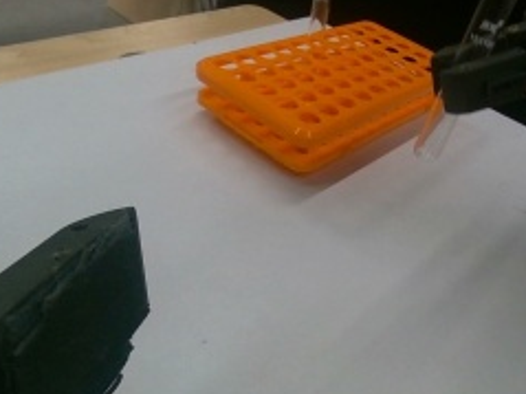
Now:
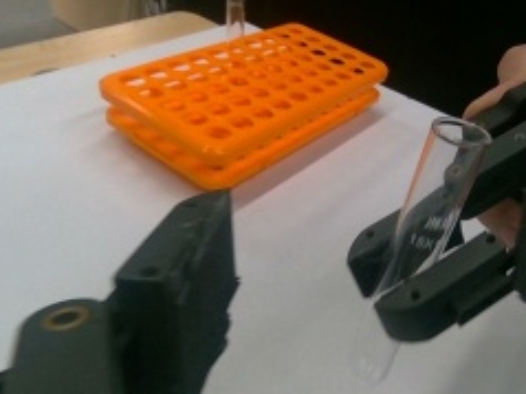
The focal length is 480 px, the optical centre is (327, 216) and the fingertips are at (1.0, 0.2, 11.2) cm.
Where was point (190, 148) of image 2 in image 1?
[282, 130]
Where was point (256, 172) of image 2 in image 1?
[337, 158]
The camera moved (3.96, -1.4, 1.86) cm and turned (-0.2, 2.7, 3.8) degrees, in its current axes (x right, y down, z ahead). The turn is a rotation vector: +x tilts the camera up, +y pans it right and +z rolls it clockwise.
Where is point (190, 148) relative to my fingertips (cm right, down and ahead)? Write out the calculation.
In image 1: (282, 130)
Lens distortion: small
Corrected for the turn = (282, 130) rotated by (0.2, -2.7, -3.8) degrees = (253, 132)
Disparity in x = 253 - 190 = 63 px
Pixels from centre = 253 - 327 = -74 px
Depth = (focal length * move right - pixels from centre * move ahead) / disparity = (480 * 3.96 - (-74) * 1.86) / 63 = (1900.8 - (-137.64)) / 63 = 2038.44 / 63 = 32.4 cm
Right of the camera = (x - centre x) * depth / focal length = (190 - 327) * 32.4 / 480 = -9.2 cm
Down from the camera = (y - centre y) * depth / focal length = (148 - 216) * 32.4 / 480 = -4.6 cm
From the fingertips = (right, down, depth) - fingertips = (-9.2, -4.6, 32.4) - (1.0, 0.2, 11.2) = (-10.2, -4.8, 21.2) cm
Would the fingertips close on that exact spot? no
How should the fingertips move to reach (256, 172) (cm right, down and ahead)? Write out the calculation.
In image 1: (337, 158)
Lens distortion: small
Corrected for the turn = (337, 158) rotated by (0.2, -2.7, -3.8) degrees = (310, 156)
Disparity in x = 310 - 256 = 54 px
Pixels from centre = 310 - 327 = -17 px
Depth = (focal length * move right - pixels from centre * move ahead) / disparity = (480 * 3.96 - (-17) * 1.86) / 54 = (1900.8 - (-31.62)) / 54 = 1932.42 / 54 = 35.8 cm
Right of the camera = (x - centre x) * depth / focal length = (256 - 327) * 35.8 / 480 = -5.3 cm
Down from the camera = (y - centre y) * depth / focal length = (172 - 216) * 35.8 / 480 = -3.3 cm
From the fingertips = (right, down, depth) - fingertips = (-5.3, -3.3, 35.8) - (1.0, 0.2, 11.2) = (-6.3, -3.5, 24.6) cm
Would the fingertips close on that exact spot? no
